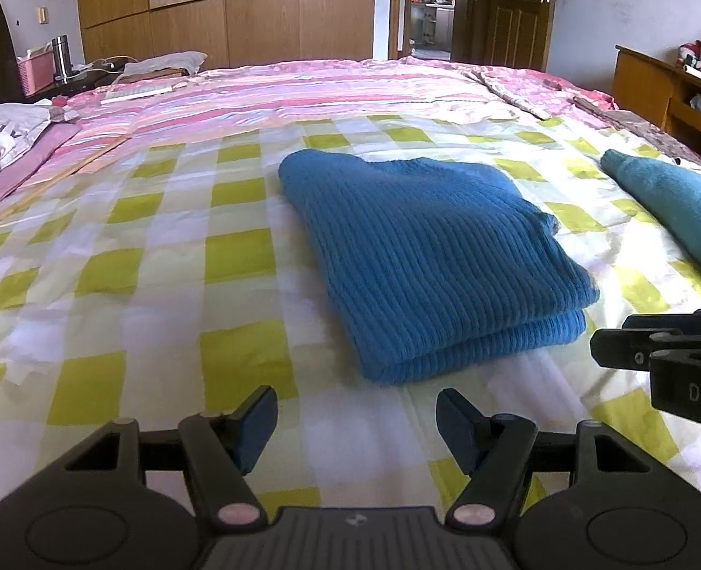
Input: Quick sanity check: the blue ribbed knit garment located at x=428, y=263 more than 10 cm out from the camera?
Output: Yes
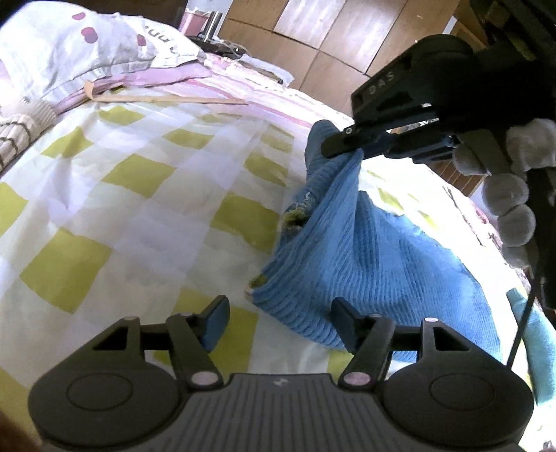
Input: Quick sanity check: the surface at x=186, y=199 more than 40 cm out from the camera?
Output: No
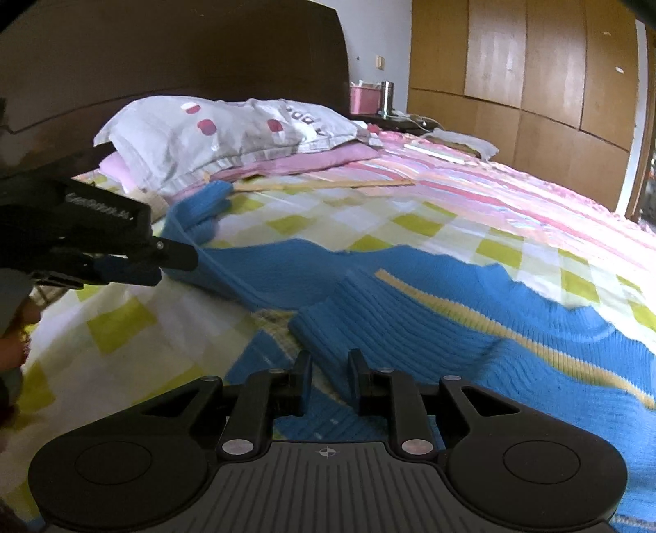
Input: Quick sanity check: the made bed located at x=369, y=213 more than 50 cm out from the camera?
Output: No
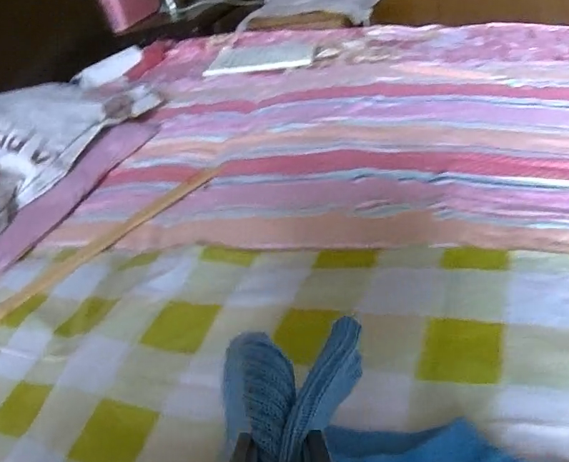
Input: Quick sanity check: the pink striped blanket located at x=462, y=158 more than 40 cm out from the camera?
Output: Yes
